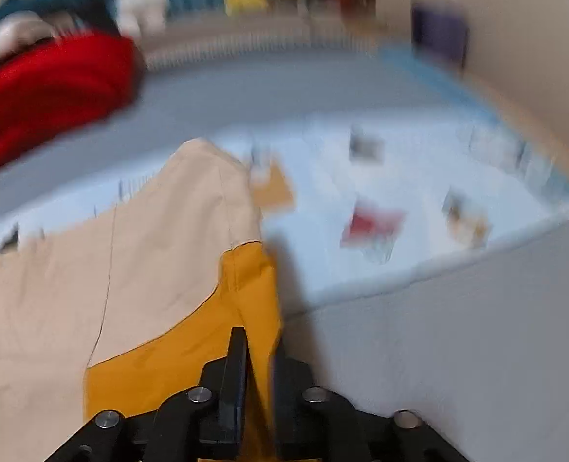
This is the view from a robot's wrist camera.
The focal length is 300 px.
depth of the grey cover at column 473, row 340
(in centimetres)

21.9

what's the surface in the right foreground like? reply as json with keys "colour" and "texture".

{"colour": "grey", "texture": "smooth"}

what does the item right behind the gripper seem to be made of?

fabric

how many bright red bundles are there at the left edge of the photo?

there's one bright red bundle at the left edge.

